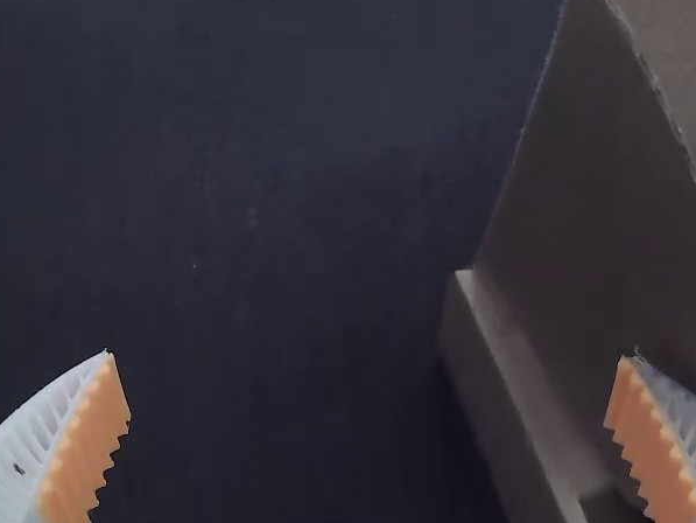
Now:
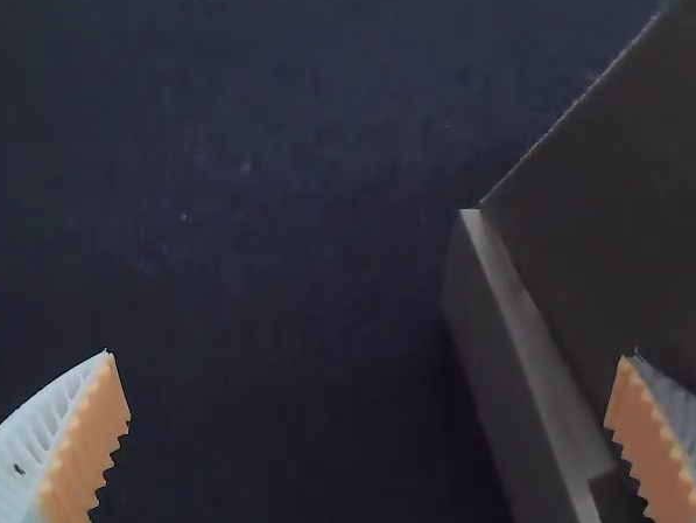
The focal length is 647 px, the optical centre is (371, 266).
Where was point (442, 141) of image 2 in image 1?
[441, 192]
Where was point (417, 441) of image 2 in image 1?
[418, 482]
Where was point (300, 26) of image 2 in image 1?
[301, 73]
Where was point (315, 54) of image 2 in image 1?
[317, 103]
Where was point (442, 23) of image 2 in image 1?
[441, 69]
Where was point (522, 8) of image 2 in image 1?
[520, 51]
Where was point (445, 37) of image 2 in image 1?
[444, 84]
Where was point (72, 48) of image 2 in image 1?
[78, 93]
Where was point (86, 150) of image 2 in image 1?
[96, 199]
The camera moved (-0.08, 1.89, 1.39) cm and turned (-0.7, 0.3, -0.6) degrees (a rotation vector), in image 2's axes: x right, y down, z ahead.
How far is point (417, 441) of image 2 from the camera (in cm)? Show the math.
In image 1: (418, 482)
Lens distortion: too large to triangulate
Depth ≈ 23.8 cm
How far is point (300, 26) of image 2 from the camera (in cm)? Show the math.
In image 1: (301, 73)
Lens distortion: too large to triangulate
Depth ≈ 32.0 cm
